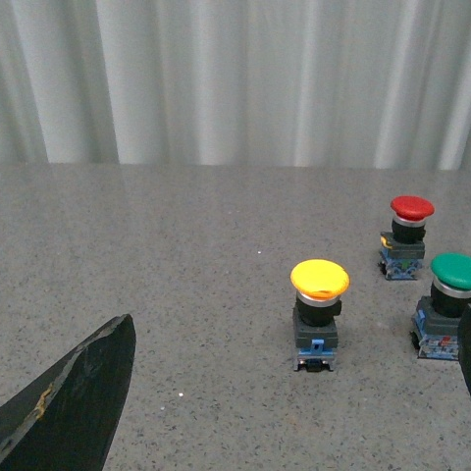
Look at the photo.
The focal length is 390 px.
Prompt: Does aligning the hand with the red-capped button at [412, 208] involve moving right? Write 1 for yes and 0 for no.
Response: 1

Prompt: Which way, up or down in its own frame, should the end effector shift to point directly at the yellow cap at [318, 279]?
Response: down

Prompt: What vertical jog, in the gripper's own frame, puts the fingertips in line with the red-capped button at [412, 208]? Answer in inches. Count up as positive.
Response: -3.1

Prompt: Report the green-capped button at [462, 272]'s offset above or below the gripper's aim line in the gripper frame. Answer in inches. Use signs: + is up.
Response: -3.1

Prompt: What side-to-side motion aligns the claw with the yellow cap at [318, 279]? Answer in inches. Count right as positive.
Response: 1.3

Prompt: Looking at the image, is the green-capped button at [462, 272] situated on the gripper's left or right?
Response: right

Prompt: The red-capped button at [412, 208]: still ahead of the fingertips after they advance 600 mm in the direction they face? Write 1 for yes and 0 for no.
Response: 0

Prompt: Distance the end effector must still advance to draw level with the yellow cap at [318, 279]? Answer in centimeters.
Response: 13.0

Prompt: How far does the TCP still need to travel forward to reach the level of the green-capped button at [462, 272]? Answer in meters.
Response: 0.139

